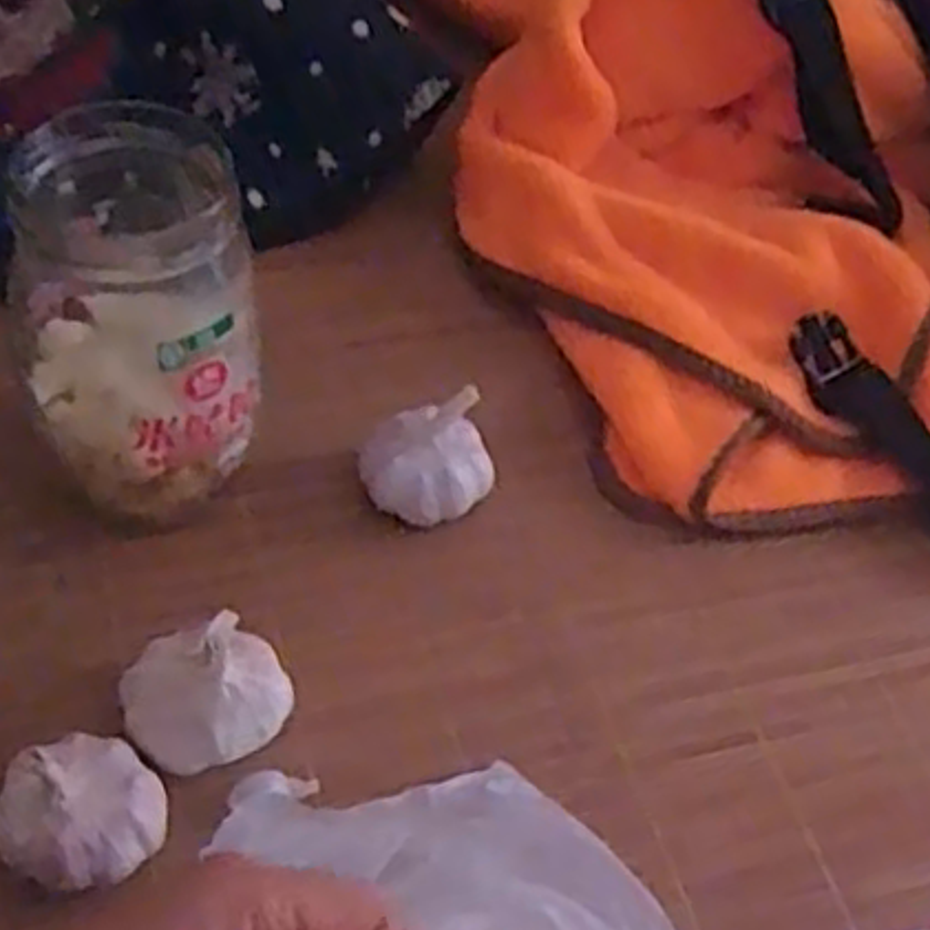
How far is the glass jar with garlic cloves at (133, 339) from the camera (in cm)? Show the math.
Edges: (117, 104), (149, 523)
Actual span ≈ 16.4 cm
Apparent span = √((149 - 117)² + (523 - 104)²) = 420 px
Focal length ≈ 1270 px
Distance from the camera = focal length · actual span / apparent span = 1270 · 16.4 / 420 = 49.6 cm
